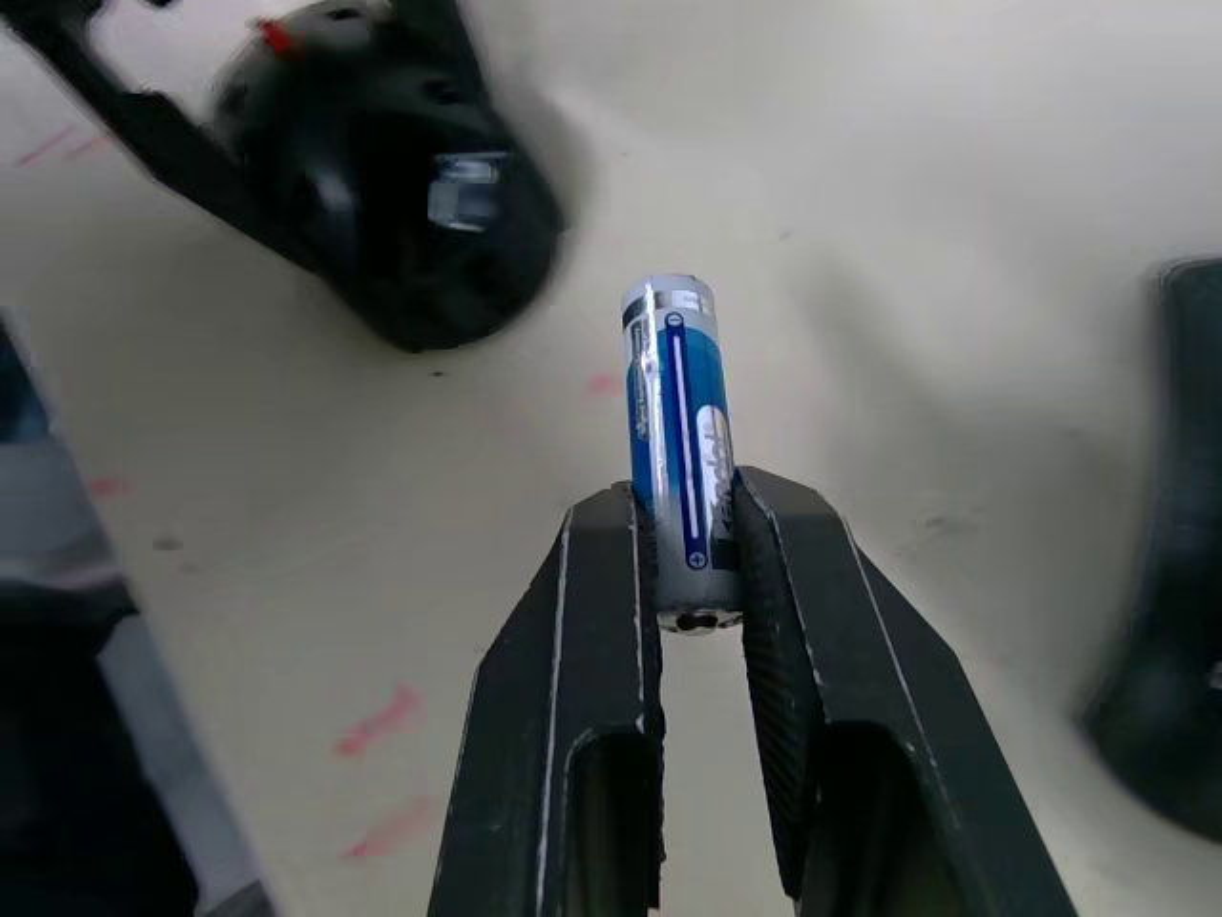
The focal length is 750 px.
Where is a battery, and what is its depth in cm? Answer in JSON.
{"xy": [676, 383], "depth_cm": 9.9}
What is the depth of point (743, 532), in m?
0.088
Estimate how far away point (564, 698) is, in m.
0.060
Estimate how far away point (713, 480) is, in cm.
9.3
